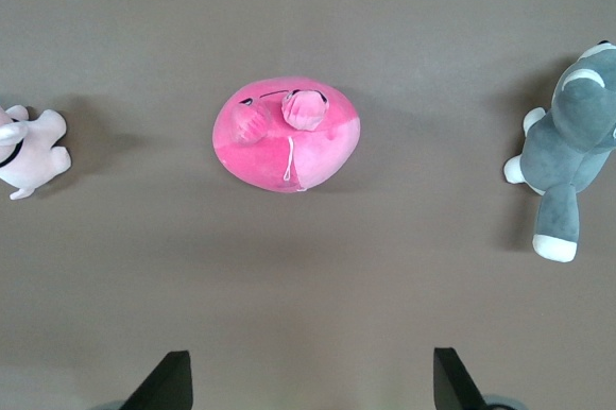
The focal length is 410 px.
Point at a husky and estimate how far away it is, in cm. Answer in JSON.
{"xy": [582, 141], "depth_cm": 48.4}
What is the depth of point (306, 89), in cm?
46.8
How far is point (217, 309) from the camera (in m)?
0.68
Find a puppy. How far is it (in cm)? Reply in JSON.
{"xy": [26, 152], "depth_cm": 56.3}
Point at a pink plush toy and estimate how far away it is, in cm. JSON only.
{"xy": [287, 132], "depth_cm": 46.2}
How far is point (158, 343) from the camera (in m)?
0.70
